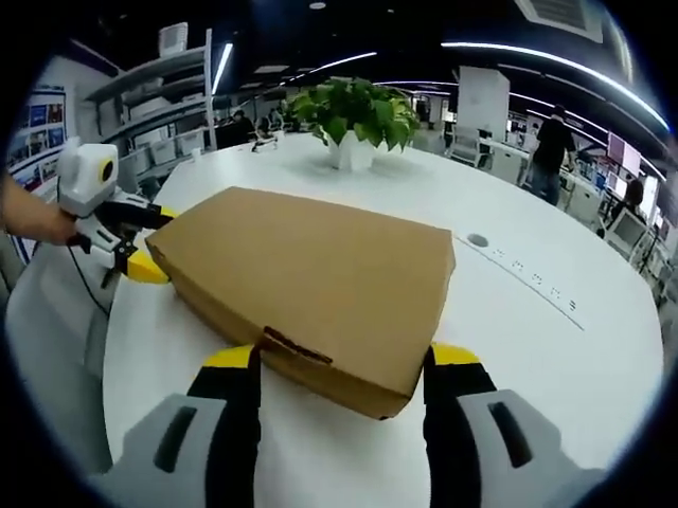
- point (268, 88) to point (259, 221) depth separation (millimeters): 5016
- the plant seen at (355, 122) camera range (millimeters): 515
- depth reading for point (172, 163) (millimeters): 1642
